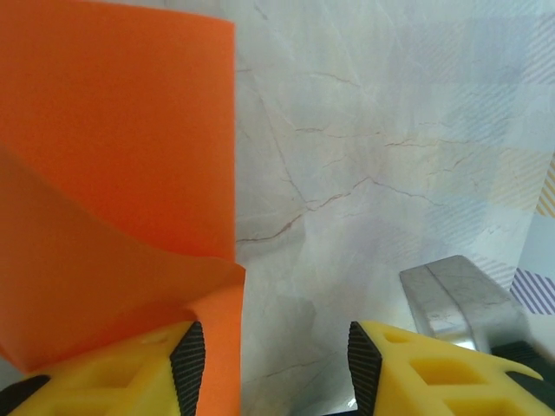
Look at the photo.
From the jaws, how far left or right is the paper at (113, 173)? Answer in metres. No need to be exact.
left by 0.03
Q: Based on the wrist camera image, which vertical direction must the end effector shift to point directly at the paper at (113, 173)?
up
How far into the scene is the paper at (113, 173), counting from the camera? Answer in metres. No need to be exact.
0.07
